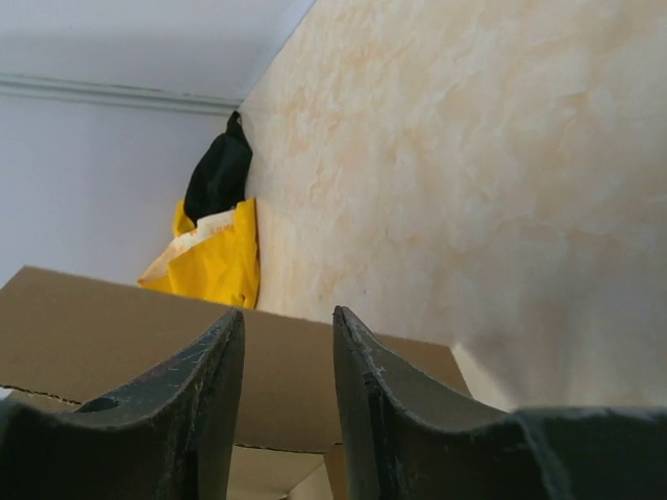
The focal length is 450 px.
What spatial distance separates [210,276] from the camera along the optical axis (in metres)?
0.687

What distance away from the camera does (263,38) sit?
56.1cm

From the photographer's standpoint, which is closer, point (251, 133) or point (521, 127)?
point (521, 127)

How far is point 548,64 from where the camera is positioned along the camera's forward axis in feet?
0.526

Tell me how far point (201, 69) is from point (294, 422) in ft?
2.122

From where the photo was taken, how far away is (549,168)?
0.522 ft

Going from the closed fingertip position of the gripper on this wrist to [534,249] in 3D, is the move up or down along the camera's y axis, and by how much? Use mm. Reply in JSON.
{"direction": "up", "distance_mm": 22}

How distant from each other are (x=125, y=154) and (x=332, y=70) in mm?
633

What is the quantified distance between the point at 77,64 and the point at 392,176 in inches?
26.16

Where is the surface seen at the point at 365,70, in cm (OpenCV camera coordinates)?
(2.1, -12.1, 30.5)

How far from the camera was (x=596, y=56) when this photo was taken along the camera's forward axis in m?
0.144

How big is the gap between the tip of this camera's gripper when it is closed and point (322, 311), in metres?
0.227

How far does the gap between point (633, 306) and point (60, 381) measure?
0.591 ft

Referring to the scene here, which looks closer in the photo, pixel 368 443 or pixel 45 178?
pixel 368 443

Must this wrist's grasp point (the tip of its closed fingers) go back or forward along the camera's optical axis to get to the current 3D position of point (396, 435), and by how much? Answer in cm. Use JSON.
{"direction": "back", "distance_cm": 9.2}

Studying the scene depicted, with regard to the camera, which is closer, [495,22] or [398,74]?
[495,22]

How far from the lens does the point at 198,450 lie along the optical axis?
0.073m

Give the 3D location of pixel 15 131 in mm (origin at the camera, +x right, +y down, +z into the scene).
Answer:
(-583, -217, 778)

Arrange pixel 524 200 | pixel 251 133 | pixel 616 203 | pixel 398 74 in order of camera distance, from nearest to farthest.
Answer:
1. pixel 616 203
2. pixel 524 200
3. pixel 398 74
4. pixel 251 133

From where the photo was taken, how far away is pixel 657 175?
126 millimetres

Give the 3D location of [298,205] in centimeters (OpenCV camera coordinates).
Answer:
(-3.6, -4.4, 44.8)

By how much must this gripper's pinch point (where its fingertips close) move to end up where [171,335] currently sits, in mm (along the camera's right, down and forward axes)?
(-49, 12, 25)

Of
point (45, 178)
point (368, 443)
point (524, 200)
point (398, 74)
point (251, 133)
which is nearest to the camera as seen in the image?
point (368, 443)

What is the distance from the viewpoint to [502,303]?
0.178 m

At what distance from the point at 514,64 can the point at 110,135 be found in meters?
0.840

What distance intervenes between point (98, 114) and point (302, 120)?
1.917 feet

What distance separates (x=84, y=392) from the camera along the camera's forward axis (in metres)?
0.146
